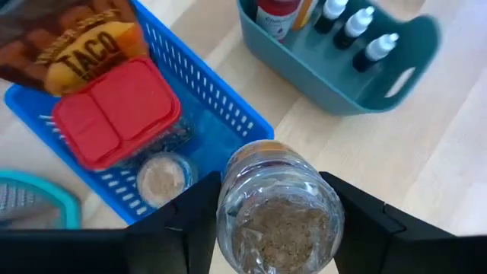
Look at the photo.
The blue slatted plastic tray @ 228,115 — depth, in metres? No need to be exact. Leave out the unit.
0.20
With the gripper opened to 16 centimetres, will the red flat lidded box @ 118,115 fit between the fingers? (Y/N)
Y
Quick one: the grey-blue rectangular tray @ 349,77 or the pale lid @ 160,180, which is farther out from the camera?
grey-blue rectangular tray
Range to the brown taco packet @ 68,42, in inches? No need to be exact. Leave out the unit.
5
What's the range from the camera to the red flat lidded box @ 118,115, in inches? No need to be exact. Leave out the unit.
6
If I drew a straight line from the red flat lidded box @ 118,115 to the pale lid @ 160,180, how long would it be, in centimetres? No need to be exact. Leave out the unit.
5
